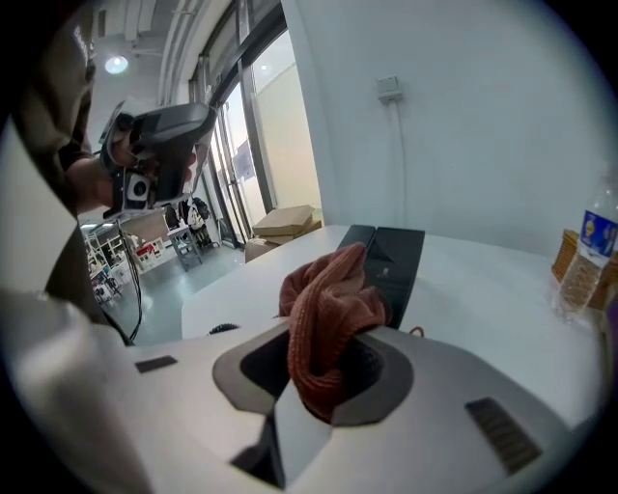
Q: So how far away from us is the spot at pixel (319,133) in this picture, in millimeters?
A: 529 mm or so.
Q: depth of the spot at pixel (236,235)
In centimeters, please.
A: About 254.5 cm.
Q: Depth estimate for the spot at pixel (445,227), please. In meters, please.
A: Estimated at 0.397 m.
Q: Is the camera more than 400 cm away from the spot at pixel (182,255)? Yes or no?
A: No
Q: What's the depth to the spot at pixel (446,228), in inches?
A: It's 15.6 in away.
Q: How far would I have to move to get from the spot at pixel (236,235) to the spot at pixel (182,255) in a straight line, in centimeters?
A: My estimate is 116.8 cm.
